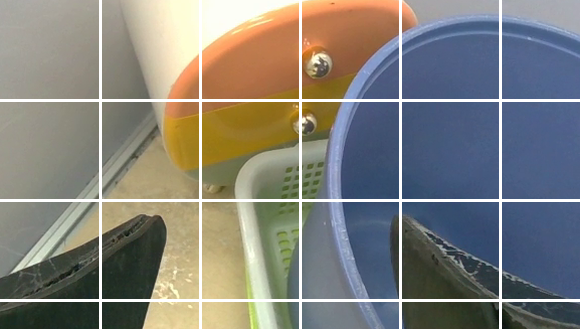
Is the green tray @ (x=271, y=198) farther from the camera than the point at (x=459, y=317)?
yep
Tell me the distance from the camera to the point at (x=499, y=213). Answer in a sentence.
In camera coordinates, the point at (x=499, y=213) has a depth of 0.358 m.
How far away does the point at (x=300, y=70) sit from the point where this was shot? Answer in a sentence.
Seen from the camera, the point at (x=300, y=70) lies at a depth of 0.319 m.
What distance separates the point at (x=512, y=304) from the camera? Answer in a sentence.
Measured from the camera, the point at (x=512, y=304) is 0.075 m away.
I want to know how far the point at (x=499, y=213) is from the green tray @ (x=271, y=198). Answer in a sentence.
The green tray @ (x=271, y=198) lies at a distance from the point at (x=499, y=213) of about 0.200 m.
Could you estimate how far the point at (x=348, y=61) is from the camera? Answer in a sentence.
The point at (x=348, y=61) has a depth from the camera of 0.330 m.
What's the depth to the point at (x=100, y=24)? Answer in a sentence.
In camera coordinates, the point at (x=100, y=24) has a depth of 0.393 m.
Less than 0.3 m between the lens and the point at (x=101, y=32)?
nope
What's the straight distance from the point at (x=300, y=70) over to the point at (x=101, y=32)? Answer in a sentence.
The direct distance between the point at (x=300, y=70) and the point at (x=101, y=32) works out to 0.206 m.
